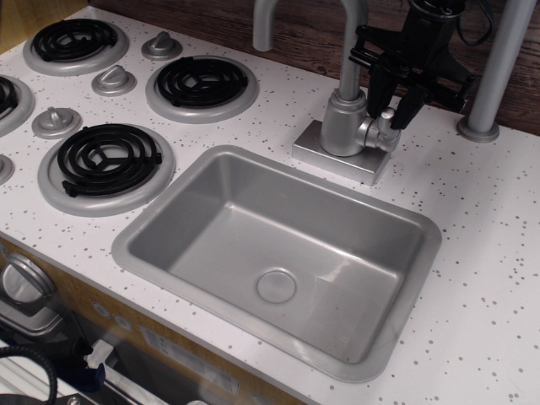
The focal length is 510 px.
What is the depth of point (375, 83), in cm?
41.8
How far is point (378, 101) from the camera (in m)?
0.428
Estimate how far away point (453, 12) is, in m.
0.353
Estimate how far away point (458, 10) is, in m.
0.355
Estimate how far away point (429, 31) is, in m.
0.366
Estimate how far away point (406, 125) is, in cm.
42.7
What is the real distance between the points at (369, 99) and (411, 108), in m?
0.038
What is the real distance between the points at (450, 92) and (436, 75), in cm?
2.3
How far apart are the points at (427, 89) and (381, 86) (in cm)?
3.8
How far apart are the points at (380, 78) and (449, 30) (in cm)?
6.1
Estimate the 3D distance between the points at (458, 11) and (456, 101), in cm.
6.9
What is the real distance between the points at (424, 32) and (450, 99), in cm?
5.8
